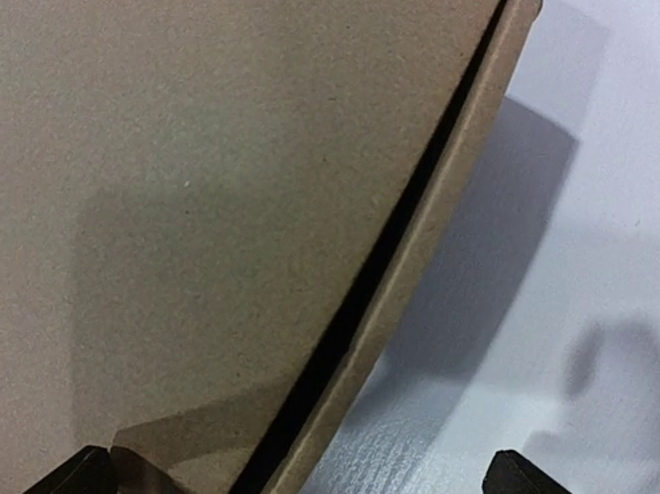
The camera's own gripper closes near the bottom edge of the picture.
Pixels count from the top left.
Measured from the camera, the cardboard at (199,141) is 0.088 metres away.
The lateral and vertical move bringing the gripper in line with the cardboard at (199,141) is 0.021 metres left and 0.069 metres up.
